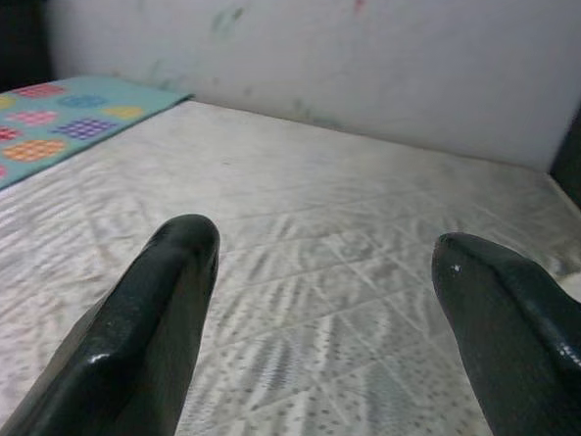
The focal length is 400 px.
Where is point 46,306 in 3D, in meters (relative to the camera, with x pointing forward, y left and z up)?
(0.562, 0.335, -0.121)

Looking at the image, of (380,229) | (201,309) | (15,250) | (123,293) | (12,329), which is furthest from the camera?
(380,229)

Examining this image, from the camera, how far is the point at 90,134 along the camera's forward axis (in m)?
1.069

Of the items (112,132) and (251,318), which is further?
(112,132)

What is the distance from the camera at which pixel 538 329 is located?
0.062m

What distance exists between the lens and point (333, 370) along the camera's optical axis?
20.80 inches

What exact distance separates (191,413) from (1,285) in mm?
351

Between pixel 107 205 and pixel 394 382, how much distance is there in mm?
616

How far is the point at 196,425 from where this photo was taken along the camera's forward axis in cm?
44.4

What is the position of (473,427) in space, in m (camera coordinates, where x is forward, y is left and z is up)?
(0.485, -0.224, -0.256)

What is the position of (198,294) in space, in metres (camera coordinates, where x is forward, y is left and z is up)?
(0.088, 0.020, -0.017)

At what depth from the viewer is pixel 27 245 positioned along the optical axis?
670 millimetres

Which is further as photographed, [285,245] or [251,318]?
[285,245]

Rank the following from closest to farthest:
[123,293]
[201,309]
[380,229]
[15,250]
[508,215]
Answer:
[123,293] → [201,309] → [15,250] → [380,229] → [508,215]

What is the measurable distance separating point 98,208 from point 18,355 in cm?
34.8

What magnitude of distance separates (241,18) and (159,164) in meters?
0.629

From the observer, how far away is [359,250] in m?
0.775

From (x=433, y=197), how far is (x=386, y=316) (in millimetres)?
483

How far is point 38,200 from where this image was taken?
0.787 meters

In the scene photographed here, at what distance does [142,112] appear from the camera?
4.098 ft

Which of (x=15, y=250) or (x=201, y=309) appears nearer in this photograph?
(x=201, y=309)

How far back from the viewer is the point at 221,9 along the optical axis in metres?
1.306

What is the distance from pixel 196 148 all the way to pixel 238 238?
425 mm
